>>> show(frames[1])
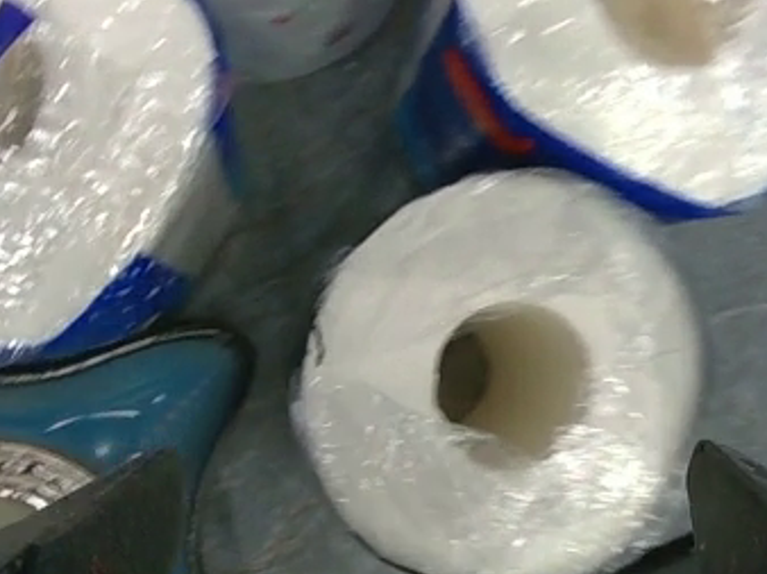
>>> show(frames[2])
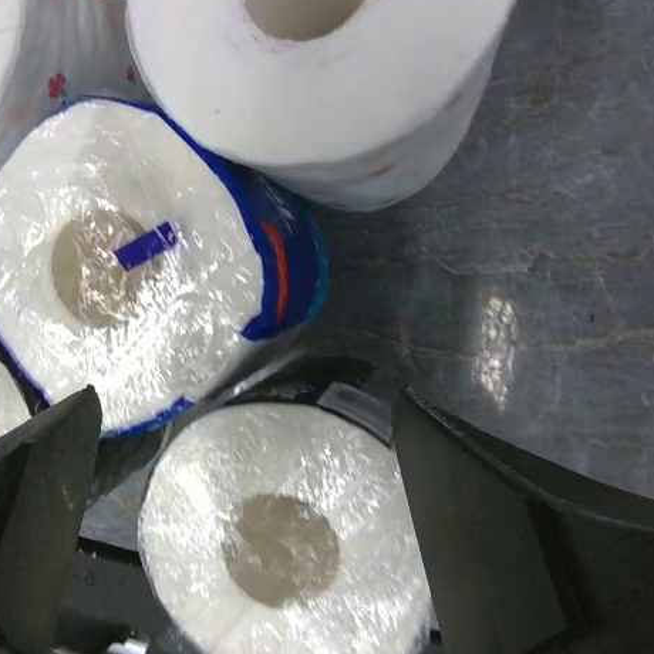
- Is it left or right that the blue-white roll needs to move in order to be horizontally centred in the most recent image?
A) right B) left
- A
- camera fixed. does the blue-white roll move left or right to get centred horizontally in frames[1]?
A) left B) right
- A
